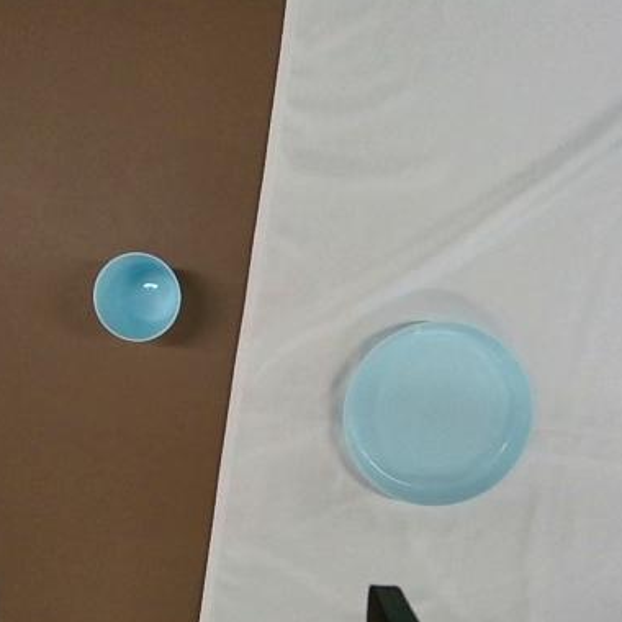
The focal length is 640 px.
width of the plate located at column 437, row 411, in centimeters? Roughly is fine. Write numbers in words. Answer: Nineteen centimetres
Please report the distance between the lens and the plate located at column 437, row 411. Use centimeters. Roughly is fine. Write numbers in words. Answer: Sixty-three centimetres
